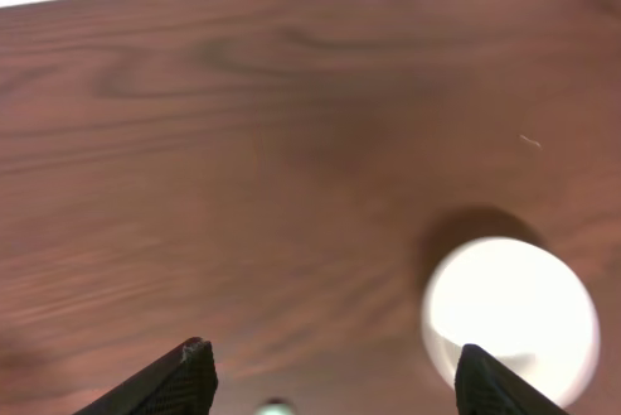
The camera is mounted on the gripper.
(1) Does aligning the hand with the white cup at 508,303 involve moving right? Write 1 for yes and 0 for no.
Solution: 1
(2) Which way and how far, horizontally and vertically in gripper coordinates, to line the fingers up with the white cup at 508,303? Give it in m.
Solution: 0.14 to the right, 0.13 down
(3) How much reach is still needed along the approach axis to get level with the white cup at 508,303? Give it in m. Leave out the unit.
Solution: 0.21
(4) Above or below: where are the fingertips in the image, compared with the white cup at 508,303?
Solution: below
